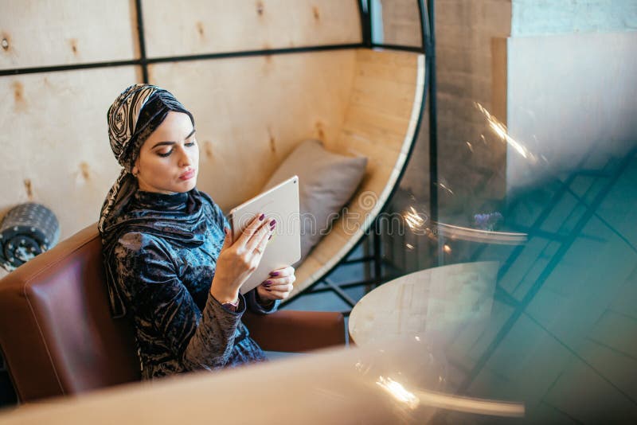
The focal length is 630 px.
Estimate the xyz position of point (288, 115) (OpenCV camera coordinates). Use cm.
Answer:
(-12, -38, 245)

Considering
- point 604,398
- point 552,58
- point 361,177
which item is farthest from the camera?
point 361,177

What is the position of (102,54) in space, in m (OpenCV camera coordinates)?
(-0.73, -0.53, 2.14)

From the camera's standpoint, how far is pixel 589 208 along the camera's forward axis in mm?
394

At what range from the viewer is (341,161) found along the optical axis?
7.06ft

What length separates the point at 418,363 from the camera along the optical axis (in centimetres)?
36

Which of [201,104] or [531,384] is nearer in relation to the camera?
[531,384]

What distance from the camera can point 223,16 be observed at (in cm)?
227

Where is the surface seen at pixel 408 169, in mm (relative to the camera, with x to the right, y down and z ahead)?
(309, -145, 2166)

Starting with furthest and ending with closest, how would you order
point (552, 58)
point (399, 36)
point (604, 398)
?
point (399, 36), point (552, 58), point (604, 398)

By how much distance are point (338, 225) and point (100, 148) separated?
0.86 meters

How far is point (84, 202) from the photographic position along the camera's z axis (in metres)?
2.20

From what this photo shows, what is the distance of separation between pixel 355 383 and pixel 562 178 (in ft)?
0.74

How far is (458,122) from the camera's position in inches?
59.1

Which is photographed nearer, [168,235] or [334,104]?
[168,235]

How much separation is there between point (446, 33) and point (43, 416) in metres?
2.18

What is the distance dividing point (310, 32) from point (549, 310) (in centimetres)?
217

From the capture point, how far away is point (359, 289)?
2.80 meters

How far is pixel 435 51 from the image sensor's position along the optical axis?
2.30 metres

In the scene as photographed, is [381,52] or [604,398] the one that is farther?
[381,52]

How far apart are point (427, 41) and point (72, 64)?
117 cm

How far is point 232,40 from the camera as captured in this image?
2.30 meters

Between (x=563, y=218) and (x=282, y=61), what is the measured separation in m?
2.09
